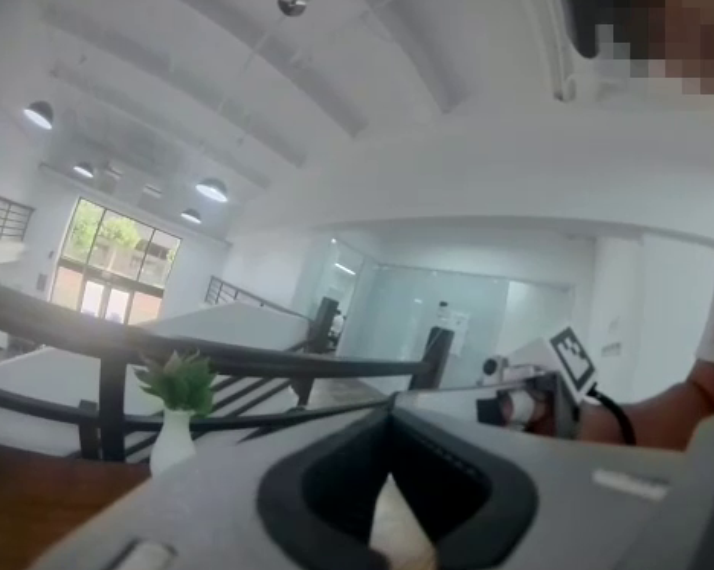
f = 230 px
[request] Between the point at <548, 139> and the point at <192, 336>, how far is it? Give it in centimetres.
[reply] 336.2 centimetres
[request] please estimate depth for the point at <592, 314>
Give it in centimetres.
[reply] 204.9 centimetres
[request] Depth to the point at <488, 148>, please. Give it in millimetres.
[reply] 1713 millimetres
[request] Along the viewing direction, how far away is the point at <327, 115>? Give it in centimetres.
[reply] 285.0 centimetres
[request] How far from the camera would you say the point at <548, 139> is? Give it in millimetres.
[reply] 1353 millimetres
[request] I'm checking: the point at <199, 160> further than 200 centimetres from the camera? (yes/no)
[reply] Yes
